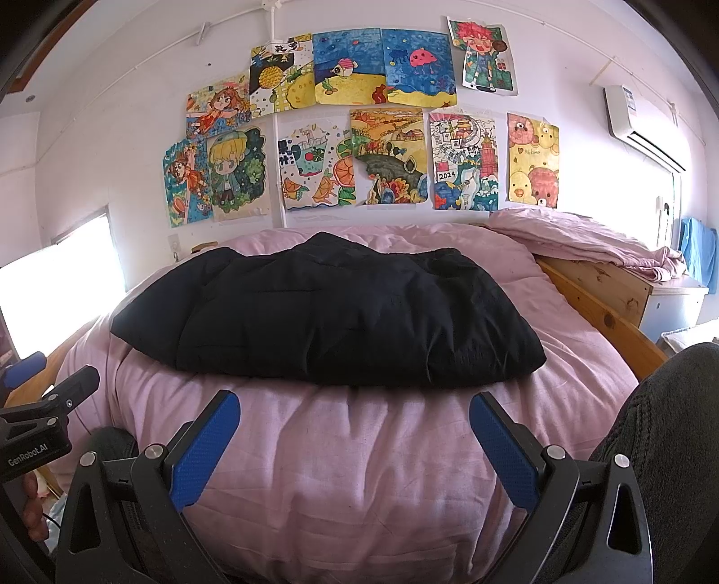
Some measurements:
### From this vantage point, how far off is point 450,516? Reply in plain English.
Point 450,516 lies at roughly 15.7cm from the camera.

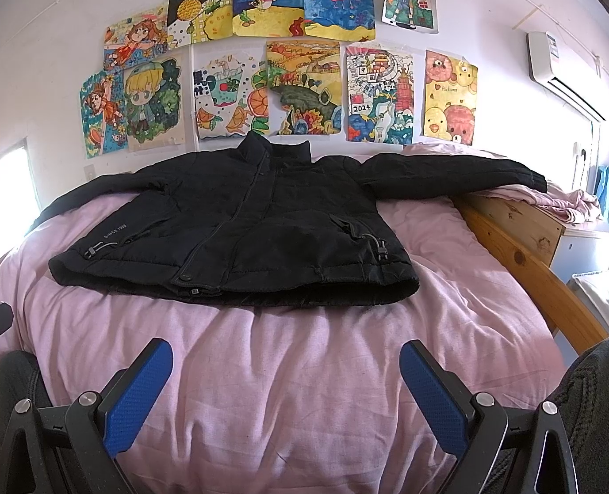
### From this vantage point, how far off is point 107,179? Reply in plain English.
Point 107,179 lies at roughly 52.0cm from the camera.

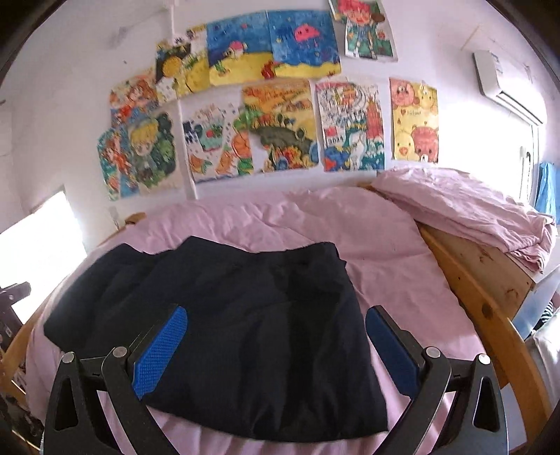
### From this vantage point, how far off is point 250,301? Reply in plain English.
Point 250,301 lies at roughly 22.8cm from the camera.

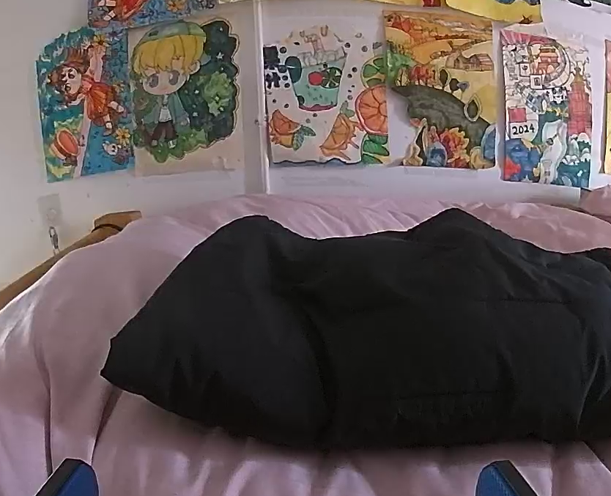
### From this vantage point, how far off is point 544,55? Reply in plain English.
Point 544,55 lies at roughly 90.8cm from the camera.

